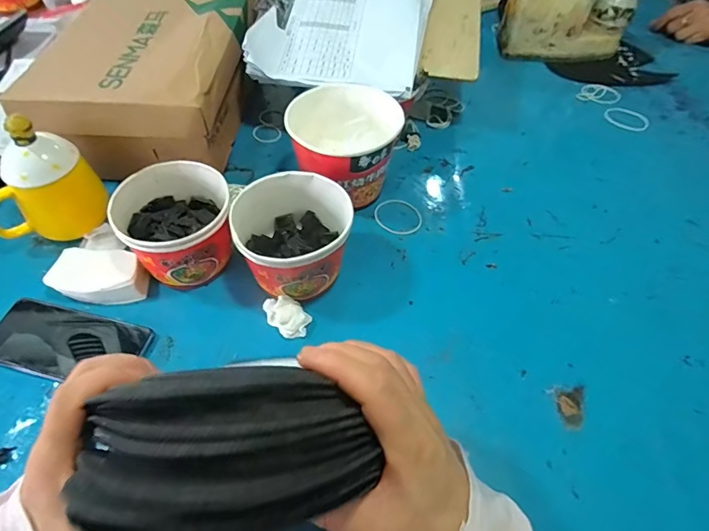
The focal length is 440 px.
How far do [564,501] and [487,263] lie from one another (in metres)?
0.244

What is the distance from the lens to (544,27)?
0.775m

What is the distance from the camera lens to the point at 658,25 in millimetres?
887

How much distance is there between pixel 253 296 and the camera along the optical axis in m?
0.469

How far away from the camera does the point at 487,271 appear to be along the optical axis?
0.509 m

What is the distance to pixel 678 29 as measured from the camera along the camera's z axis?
2.851 feet

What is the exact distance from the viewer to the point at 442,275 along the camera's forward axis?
50.3 cm

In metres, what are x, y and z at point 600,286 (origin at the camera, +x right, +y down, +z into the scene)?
(0.267, 0.024, 0.503)

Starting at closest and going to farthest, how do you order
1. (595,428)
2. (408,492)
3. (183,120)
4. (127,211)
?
(408,492) < (595,428) < (127,211) < (183,120)

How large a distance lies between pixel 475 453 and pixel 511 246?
0.822ft

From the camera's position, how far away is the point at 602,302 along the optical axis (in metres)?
0.489

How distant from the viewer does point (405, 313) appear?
18.47 inches

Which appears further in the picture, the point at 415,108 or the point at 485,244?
the point at 415,108

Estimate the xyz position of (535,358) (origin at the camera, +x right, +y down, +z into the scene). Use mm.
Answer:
(177, 92, 445)

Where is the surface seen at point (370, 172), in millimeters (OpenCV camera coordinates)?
(16, -107, 507)

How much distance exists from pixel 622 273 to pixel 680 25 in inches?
25.49

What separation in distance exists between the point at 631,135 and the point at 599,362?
41.5 centimetres

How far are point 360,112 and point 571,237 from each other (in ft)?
0.976

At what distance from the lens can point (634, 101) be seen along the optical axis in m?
0.739

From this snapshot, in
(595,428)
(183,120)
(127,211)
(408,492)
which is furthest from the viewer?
(183,120)

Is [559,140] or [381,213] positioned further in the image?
[559,140]

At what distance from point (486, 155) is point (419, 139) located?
0.318 ft

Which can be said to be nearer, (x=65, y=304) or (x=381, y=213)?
(x=65, y=304)
